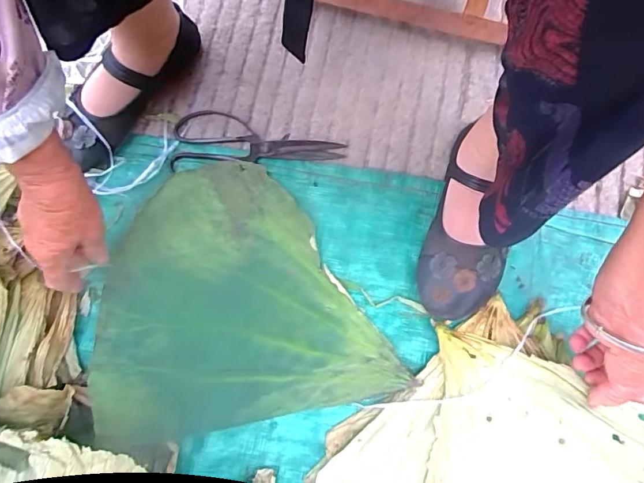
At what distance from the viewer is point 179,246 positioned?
503mm

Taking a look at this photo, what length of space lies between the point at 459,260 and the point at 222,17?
1.416 feet

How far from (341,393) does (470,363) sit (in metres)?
0.13

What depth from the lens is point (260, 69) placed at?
0.57 meters

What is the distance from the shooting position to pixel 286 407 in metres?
0.47

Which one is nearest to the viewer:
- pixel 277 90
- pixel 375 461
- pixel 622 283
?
pixel 622 283

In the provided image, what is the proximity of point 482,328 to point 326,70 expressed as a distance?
359mm

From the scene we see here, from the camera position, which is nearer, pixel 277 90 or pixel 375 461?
pixel 375 461

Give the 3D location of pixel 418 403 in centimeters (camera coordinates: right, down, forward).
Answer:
(9.7, 16.2, 45.1)

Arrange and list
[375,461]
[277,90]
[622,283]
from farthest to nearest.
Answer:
[277,90] > [375,461] > [622,283]

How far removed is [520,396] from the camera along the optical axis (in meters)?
0.43

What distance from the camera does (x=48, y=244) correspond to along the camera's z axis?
1.261 feet

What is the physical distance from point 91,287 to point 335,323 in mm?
275

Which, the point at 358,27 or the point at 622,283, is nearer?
the point at 622,283

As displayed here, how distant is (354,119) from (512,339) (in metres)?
0.31

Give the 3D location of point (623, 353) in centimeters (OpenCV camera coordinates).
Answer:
(23.2, 8.6, 35.2)

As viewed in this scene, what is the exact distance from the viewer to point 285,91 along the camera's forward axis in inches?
22.05

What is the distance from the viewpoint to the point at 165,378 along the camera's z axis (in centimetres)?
45.2

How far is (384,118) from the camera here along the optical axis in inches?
21.62

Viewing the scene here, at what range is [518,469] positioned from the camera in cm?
42.6

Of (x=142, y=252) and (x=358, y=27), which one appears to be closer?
(x=142, y=252)

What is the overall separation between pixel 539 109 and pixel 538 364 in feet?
0.90

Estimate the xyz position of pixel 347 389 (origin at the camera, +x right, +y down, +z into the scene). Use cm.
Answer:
(2.6, 15.4, 46.9)
